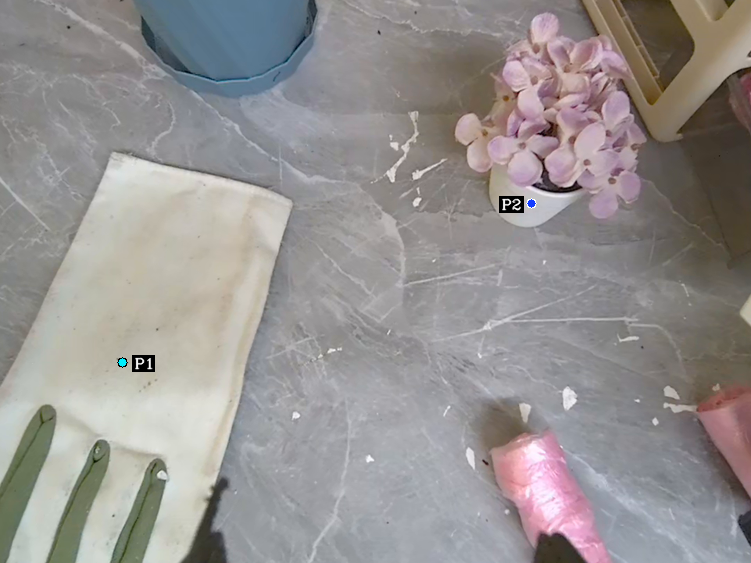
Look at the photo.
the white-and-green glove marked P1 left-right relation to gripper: Left
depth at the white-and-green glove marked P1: 310 mm
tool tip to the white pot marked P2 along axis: 247 mm
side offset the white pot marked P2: Right: 97 mm
